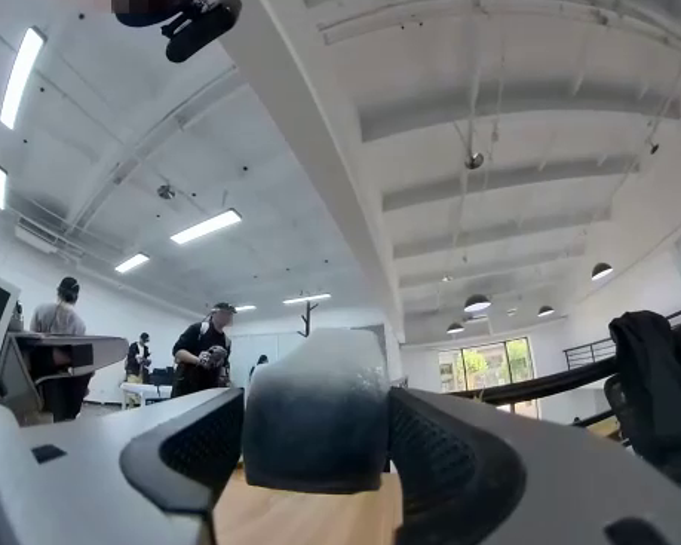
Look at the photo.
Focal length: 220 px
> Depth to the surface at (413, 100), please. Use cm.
216.9
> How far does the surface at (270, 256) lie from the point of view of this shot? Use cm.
502.5
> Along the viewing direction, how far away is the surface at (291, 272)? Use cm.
584.6
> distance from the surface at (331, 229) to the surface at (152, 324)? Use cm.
558.7
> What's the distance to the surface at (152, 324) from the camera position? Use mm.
4923
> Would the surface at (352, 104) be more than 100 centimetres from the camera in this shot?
Yes.
